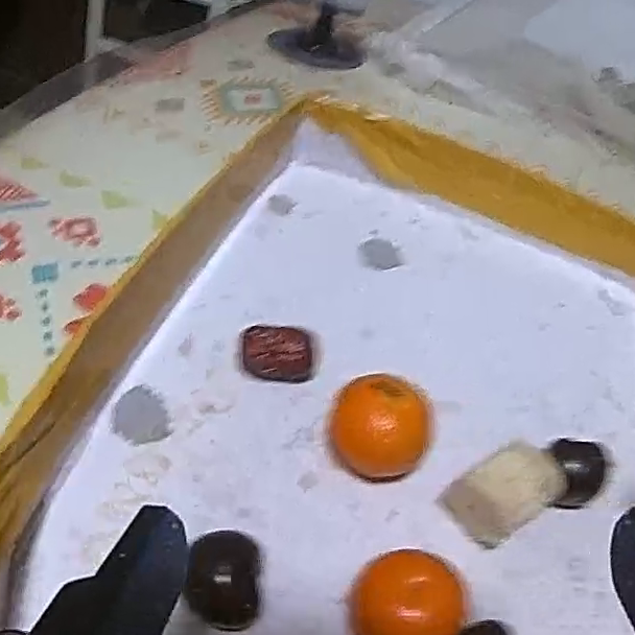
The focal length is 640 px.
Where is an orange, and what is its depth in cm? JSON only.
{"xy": [380, 417], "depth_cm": 21.3}
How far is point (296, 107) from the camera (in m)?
0.32
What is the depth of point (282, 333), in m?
0.24
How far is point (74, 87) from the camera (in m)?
0.36
